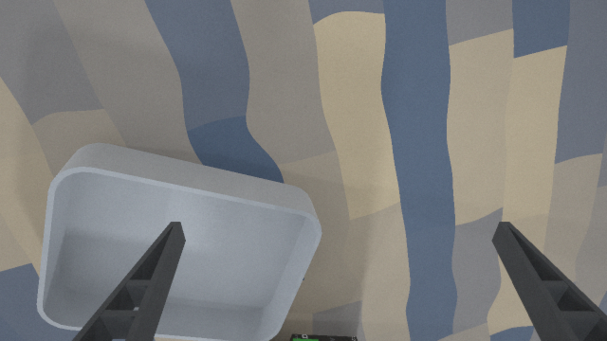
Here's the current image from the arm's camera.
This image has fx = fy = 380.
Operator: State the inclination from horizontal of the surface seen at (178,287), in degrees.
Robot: 0
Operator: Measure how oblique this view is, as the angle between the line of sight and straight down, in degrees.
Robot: 29
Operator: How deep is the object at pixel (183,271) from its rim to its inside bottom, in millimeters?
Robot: 19
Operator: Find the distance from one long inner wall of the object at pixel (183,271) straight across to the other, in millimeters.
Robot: 77
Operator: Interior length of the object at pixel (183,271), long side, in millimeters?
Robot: 101
